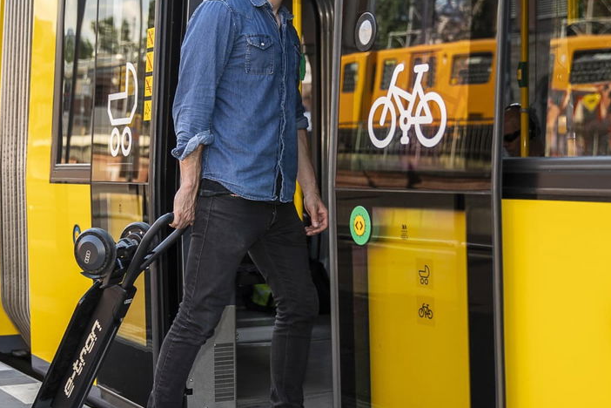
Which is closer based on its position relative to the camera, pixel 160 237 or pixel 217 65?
pixel 217 65

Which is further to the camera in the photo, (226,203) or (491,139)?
(226,203)

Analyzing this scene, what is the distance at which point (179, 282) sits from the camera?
4.32m

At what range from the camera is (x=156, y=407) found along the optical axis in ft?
12.1

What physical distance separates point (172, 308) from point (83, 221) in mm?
850

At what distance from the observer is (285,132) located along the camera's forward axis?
372cm

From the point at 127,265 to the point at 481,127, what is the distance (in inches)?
64.4

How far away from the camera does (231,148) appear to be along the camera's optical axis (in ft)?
11.9

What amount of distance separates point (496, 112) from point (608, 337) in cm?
58

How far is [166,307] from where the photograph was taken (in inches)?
169

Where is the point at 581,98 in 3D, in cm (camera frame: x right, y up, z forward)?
(61, 23, 239)

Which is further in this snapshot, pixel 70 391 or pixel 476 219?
pixel 70 391

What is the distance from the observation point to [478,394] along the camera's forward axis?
261 centimetres

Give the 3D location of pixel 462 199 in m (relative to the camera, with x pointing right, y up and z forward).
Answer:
(0.38, 0.01, 2.61)

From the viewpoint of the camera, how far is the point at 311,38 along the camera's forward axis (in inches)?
270

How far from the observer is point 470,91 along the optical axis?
2.58 m

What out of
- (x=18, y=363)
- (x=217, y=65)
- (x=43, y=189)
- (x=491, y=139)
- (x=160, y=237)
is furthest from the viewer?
(x=18, y=363)

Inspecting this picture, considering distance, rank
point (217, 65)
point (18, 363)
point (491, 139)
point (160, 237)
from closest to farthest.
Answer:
point (491, 139)
point (217, 65)
point (160, 237)
point (18, 363)

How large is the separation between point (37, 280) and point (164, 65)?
5.48ft

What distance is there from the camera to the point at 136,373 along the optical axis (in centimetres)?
451

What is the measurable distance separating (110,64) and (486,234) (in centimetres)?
257

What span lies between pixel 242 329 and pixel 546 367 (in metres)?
3.61

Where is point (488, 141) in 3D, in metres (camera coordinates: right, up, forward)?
(0.43, 0.15, 2.54)
